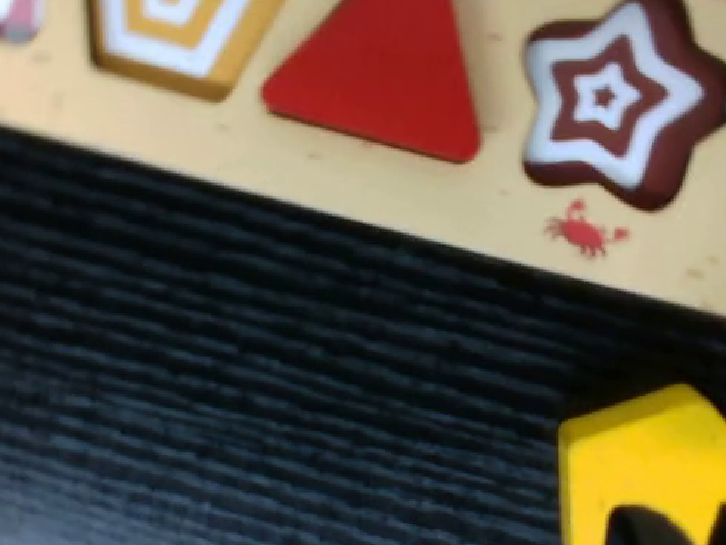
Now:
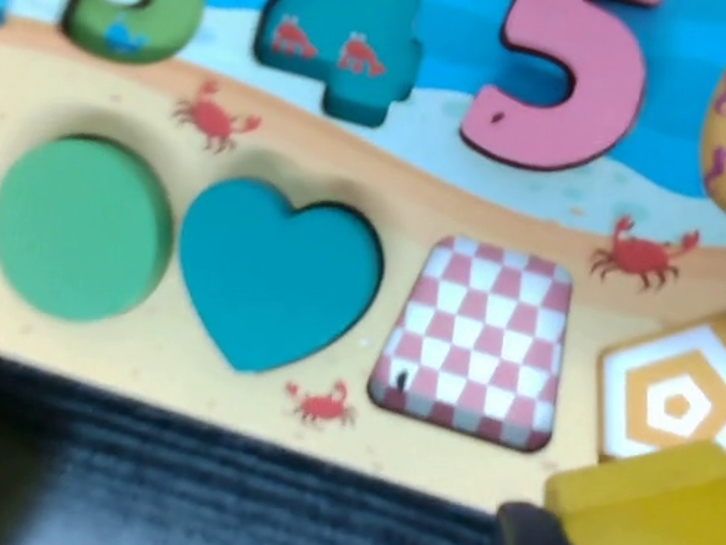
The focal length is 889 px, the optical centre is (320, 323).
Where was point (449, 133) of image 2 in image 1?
out of view
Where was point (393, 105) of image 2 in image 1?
out of view
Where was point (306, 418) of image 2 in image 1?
out of view
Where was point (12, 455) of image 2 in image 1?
out of view
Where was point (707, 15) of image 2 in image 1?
out of view
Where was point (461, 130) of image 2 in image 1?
out of view
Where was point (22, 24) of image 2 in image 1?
out of view
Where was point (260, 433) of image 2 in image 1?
out of view
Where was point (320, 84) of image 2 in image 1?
out of view
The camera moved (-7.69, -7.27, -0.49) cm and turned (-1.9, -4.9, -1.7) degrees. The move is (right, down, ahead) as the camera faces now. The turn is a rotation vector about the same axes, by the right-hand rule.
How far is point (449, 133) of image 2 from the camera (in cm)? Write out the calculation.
Match in image 1: out of view, so can't triangulate
Estimated depth ≈ 15.1 cm
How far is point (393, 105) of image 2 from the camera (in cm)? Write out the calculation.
Match in image 1: out of view, so can't triangulate
Estimated depth ≈ 15.2 cm
